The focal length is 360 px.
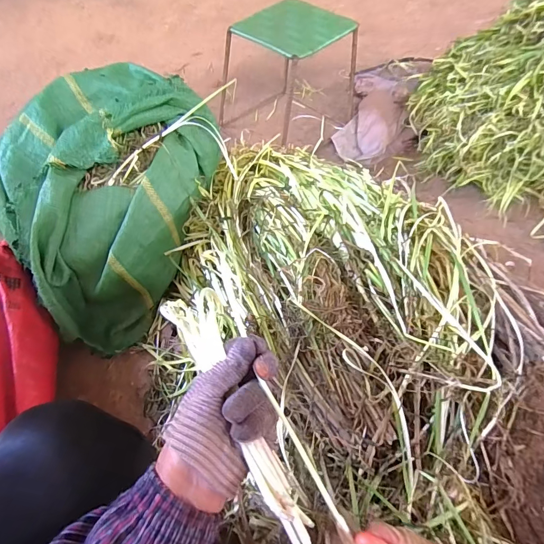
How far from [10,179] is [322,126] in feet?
3.10

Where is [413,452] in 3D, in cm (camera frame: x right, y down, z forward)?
(17.3, 23.1, 49.2)

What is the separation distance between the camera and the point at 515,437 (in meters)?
0.71

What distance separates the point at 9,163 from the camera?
0.59 metres

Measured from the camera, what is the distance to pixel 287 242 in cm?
61.5

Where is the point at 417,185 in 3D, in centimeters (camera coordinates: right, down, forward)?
(39.9, -24.8, 109.7)

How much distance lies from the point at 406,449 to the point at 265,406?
28.1cm

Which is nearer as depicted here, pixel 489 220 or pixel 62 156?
pixel 62 156

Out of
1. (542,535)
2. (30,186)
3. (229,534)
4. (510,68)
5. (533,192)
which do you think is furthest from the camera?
(533,192)

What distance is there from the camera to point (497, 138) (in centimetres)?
90.9

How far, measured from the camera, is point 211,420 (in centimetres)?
26.7

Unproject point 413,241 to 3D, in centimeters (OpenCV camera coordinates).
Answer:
(20.4, -4.6, 57.9)

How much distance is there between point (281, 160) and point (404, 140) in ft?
1.78

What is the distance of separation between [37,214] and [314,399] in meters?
0.55

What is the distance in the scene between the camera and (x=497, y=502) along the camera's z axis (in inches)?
25.39

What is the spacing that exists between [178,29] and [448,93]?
4.458 feet

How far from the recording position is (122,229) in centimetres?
61.2

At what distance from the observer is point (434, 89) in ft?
3.50

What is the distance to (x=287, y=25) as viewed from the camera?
3.080ft

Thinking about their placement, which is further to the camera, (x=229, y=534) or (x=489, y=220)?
(x=489, y=220)

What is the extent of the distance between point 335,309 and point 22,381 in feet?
1.66

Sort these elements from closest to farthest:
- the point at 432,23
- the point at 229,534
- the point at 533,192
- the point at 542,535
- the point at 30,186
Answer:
the point at 229,534, the point at 30,186, the point at 542,535, the point at 533,192, the point at 432,23
